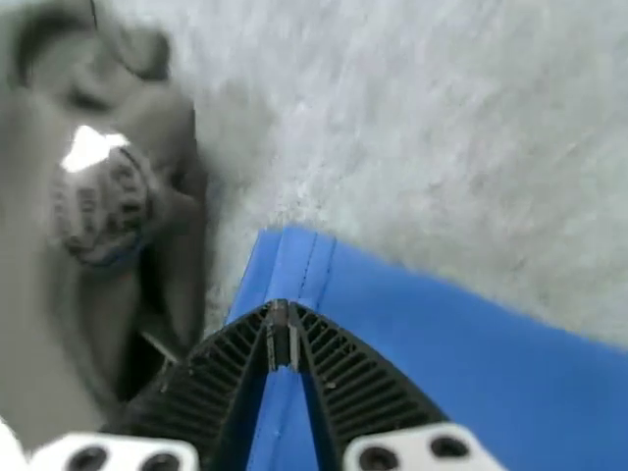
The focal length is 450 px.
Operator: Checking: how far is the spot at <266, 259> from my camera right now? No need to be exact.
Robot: 16 cm
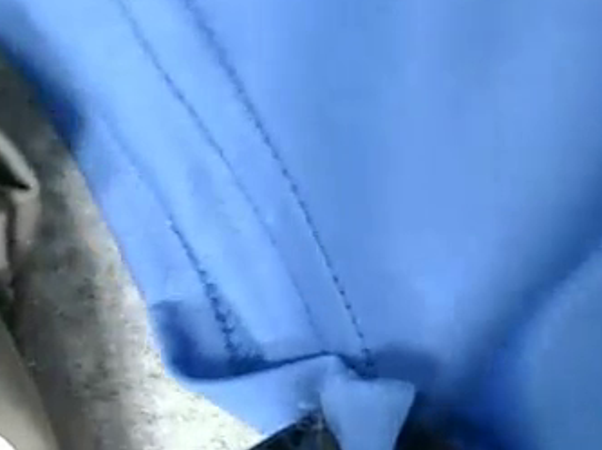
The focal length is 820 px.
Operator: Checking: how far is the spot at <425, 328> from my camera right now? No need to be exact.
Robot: 14 cm
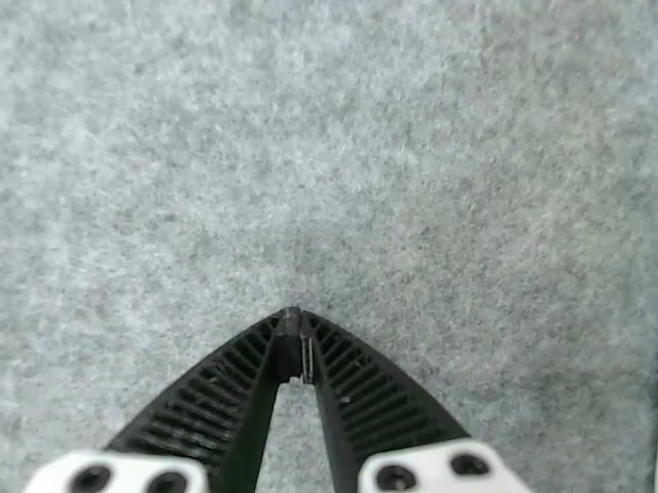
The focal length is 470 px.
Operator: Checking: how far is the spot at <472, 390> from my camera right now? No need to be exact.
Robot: 13 cm
